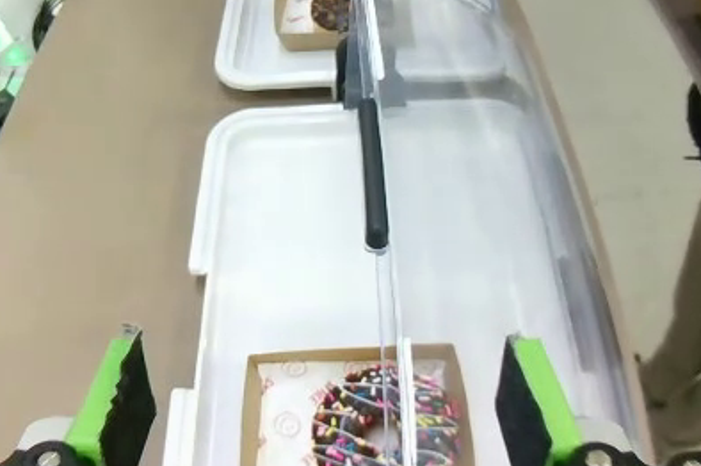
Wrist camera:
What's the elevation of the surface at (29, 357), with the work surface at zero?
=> about 0 centimetres
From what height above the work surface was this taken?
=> about 43 centimetres
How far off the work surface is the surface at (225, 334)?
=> about 0 centimetres
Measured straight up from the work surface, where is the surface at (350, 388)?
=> about 3 centimetres
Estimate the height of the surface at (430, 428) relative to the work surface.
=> about 3 centimetres
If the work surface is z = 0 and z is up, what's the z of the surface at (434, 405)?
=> about 3 centimetres
